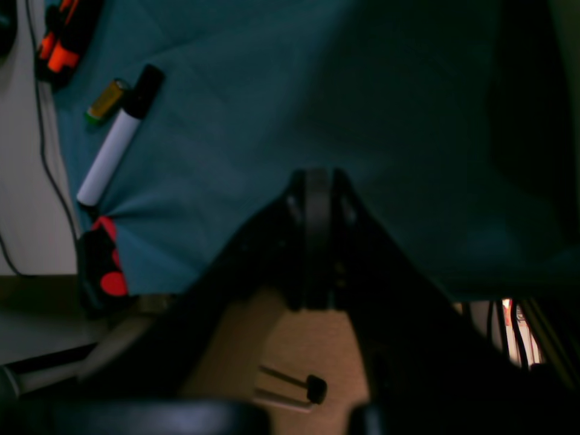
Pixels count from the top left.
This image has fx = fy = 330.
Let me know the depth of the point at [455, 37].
Around 15.3cm

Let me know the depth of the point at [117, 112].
Around 29.4cm

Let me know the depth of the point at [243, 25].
Around 21.9cm

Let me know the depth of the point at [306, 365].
Around 112.4cm

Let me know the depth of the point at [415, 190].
Around 16.8cm

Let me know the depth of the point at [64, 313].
Around 138.1cm

